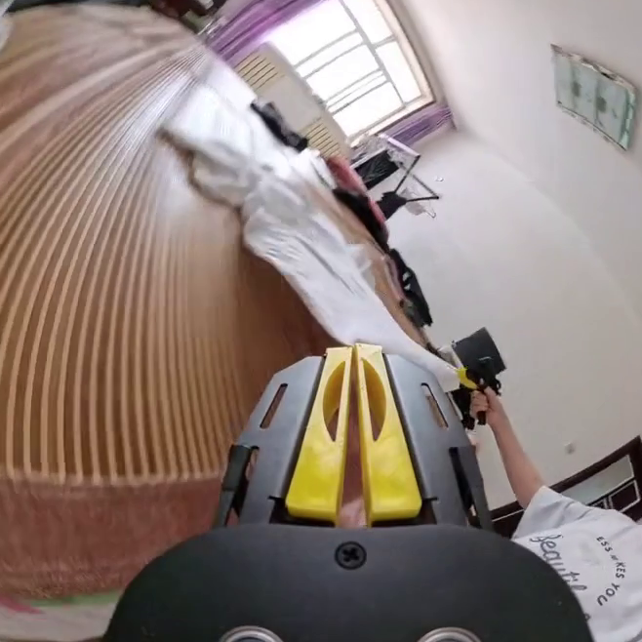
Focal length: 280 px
Is the spot at pixel [548, 395] at less than 1.7 m from the camera? Yes or no? no
Please estimate how far the spot at pixel [321, 109] lies from the spot at pixel [516, 258]. Round it. Use a full sentence. The Euclidean distance from the spot at pixel [321, 109] to the spot at pixel [516, 258] measures 3.7 m.
Tell me the distance from the viewpoint to the spot at pixel [541, 361]. Round it. Use a full sentence. The camera sees the spot at pixel [541, 361] at a depth of 2.6 m.
what is distance between the spot at pixel [549, 213] and the spot at pixel [548, 395]
Round it. Use a full sentence. The vector from the spot at pixel [549, 213] to the spot at pixel [548, 395] has a length of 2.5 m.
What distance is the spot at pixel [541, 318] from the camera at? Round it. Use a full sentence. In this image, the depth of the spot at pixel [541, 318] is roughly 2.7 m.
Identify whichever of the spot at pixel [549, 213] and the spot at pixel [321, 109] lies farther from the camera. Use a full sentence. Comparing how far the spot at pixel [549, 213] and the spot at pixel [321, 109] are from the camera, the farther is the spot at pixel [321, 109].
Can you tell if the spot at pixel [575, 247] is more than 2 m away from the camera? Yes or no? yes
the depth at the spot at pixel [516, 258]? Round it. Use a full sentence. The distance between the lens and the spot at pixel [516, 258] is 3.1 m.
